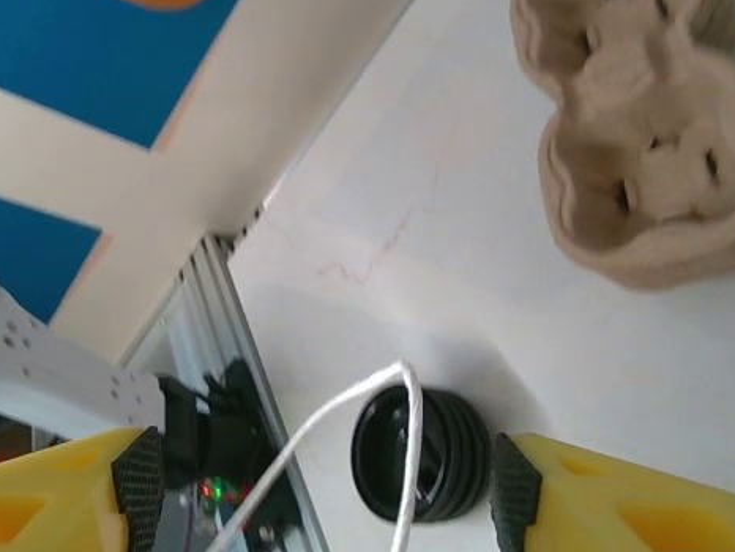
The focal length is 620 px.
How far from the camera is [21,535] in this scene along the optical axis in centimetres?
6.2

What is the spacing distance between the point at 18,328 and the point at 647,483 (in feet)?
1.284

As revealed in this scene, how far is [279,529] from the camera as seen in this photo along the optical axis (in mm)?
559

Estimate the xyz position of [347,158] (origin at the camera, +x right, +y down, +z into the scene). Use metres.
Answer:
(-0.021, -0.122, 0.639)

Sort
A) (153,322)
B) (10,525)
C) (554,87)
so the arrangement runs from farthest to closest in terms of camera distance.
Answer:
(153,322), (554,87), (10,525)

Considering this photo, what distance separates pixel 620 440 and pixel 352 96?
1.431ft

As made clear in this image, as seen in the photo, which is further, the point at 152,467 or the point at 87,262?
the point at 87,262

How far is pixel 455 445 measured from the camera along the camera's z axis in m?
0.393

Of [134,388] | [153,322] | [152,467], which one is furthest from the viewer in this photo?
[153,322]

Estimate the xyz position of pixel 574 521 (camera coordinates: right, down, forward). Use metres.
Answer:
(0.022, 0.027, 0.071)

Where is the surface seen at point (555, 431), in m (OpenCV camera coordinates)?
(0.118, 0.097, 0.407)

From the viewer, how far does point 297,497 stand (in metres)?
0.560

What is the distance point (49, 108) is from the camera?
2.048ft

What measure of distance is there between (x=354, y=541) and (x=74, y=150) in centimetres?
50.1

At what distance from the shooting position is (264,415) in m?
0.618

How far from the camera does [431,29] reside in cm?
59.5

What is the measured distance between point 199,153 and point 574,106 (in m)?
0.503

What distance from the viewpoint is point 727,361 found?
348 mm

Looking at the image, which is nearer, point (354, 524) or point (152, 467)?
point (152, 467)

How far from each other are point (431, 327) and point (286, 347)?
0.188m

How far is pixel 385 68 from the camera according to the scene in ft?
2.070

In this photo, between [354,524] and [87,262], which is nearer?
[354,524]

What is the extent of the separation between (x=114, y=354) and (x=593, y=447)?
2.349 feet
